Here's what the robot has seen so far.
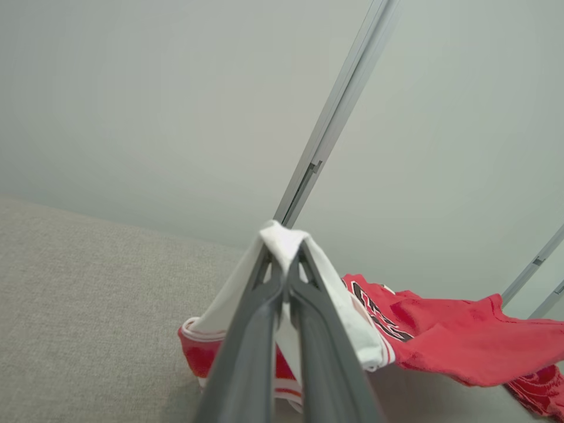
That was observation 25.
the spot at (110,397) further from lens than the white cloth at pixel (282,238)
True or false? True.
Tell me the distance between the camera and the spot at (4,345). Depth: 8.0 inches.
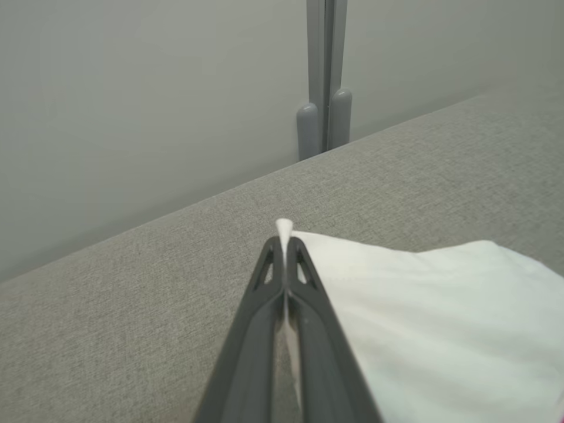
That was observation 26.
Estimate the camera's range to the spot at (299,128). Around 19.6 inches.
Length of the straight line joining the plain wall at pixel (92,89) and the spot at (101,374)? That's roughly 12.4 inches.
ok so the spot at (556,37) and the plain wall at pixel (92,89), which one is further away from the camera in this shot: The spot at (556,37) is more distant.
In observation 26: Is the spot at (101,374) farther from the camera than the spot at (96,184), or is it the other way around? Probably the spot at (96,184).
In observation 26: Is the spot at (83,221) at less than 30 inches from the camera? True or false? True.
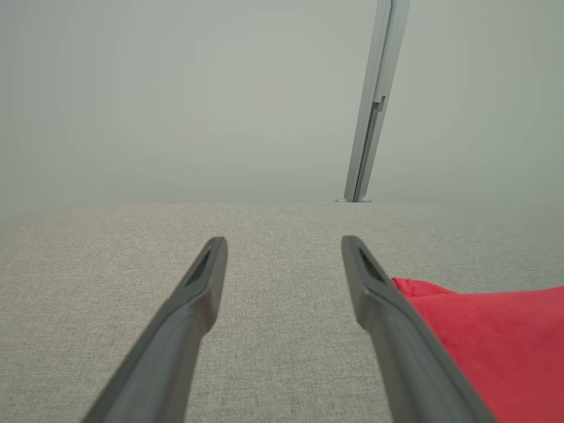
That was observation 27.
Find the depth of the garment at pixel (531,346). Estimated at 8.0 inches.
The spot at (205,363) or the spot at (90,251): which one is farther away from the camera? The spot at (90,251) is deeper.
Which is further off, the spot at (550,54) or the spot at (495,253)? The spot at (550,54) is deeper.
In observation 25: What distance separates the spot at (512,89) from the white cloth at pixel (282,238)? They're about 35.5 inches apart.
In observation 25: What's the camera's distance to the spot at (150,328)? It's 10.4 inches away.
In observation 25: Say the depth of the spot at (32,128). 20.9 inches.
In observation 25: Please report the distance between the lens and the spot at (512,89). Close to 27.7 inches.
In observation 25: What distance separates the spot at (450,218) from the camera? The depth is 34.1 inches.
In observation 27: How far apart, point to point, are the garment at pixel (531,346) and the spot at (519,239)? Somewhere around 9.1 inches.
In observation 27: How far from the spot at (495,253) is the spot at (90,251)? Estimated: 18.7 inches.
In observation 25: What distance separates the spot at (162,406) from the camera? Maybe 8.3 inches.
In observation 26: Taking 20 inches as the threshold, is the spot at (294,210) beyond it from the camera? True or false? False.
